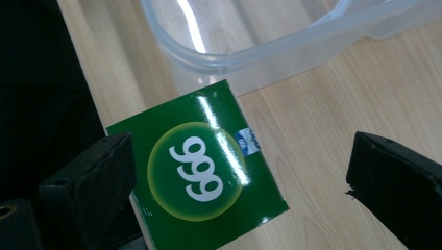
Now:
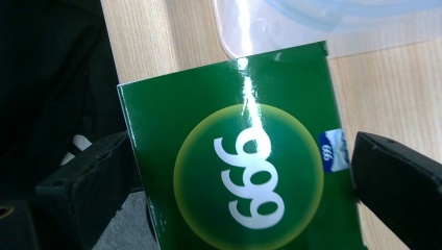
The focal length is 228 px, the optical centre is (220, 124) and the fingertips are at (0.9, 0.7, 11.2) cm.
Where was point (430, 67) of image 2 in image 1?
[330, 82]
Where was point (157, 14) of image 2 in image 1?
[128, 81]
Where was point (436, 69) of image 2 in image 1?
[335, 82]
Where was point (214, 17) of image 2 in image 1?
[169, 76]
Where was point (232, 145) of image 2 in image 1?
[181, 150]
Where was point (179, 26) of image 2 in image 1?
[145, 86]
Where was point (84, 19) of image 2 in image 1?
[73, 95]
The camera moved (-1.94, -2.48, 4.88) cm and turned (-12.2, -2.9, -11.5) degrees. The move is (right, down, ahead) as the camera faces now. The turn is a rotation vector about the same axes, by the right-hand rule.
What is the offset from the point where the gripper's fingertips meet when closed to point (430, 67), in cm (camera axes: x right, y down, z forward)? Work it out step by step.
Match in image 1: (330, 82)
Lens distortion: small
Corrected for the turn = (330, 82) rotated by (12.2, 2.9, 11.5) degrees = (363, 54)
Disparity in x = 363 - 430 = -67 px
Pixels from centre = 363 - 220 = 143 px
Depth = (focal length * move right - pixels from centre * move ahead) / disparity = (228 * (-1.94) - 143 * 4.88) / (-67) = (-442.32 - 697.84) / (-67) = -1140.16 / (-67) = 17.0 cm
Right of the camera: about 15.8 cm
Down from the camera: about -4.3 cm
From the fingertips = (right, down, depth) - fingertips = (15.8, -4.3, 17.0) - (0.9, 0.7, 11.2) = (14.9, -5.0, 5.8) cm
Between the fingers? no
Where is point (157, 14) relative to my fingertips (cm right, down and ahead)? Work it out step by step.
Match in image 1: (128, 81)
Lens distortion: small
Corrected for the turn = (128, 81) rotated by (12.2, 2.9, 11.5) degrees = (151, 12)
Disparity in x = 151 - 157 = -6 px, too small to triangulate
Depth: about 15.5 cm
Right of the camera = (x - centre x) * depth / focal length = (157 - 220) * 15.5 / 228 = -4.3 cm
Down from the camera = (y - centre y) * depth / focal length = (14 - 124) * 15.5 / 228 = -7.5 cm
From the fingertips = (right, down, depth) - fingertips = (-4.3, -7.5, 15.5) - (0.9, 0.7, 11.2) = (-5.2, -8.2, 4.3) cm
Between the fingers? no
